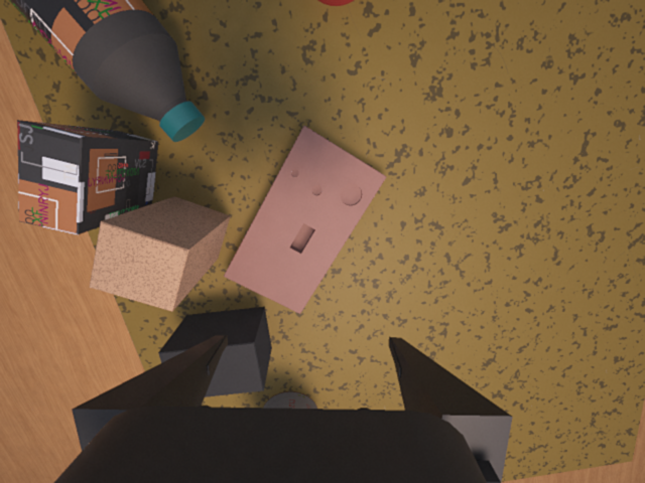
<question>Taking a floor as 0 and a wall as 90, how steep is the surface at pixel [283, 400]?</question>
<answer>around 90 deg</answer>
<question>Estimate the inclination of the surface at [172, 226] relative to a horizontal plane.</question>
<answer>around 90 deg</answer>
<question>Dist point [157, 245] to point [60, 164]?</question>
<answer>around 3 inches</answer>
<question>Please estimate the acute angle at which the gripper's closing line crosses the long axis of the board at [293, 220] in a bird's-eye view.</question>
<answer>around 59 deg</answer>
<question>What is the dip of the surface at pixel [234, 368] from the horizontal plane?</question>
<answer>around 0 deg</answer>
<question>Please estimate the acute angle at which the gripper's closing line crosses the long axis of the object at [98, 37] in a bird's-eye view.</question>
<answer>around 53 deg</answer>
